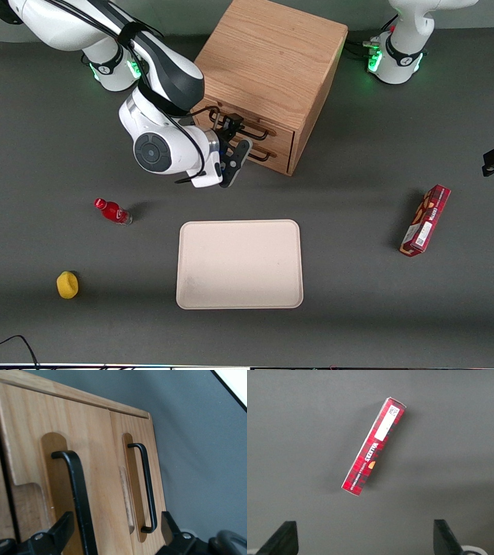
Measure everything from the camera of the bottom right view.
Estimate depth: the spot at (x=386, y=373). Depth: 52.2 cm.
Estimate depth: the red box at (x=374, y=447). Depth: 48.2 cm.
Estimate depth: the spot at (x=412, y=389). Depth: 52.7 cm.
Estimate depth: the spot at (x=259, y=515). Depth: 60.8 cm.
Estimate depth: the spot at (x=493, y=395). Depth: 52.3 cm.
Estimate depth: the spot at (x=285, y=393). Depth: 53.9 cm.
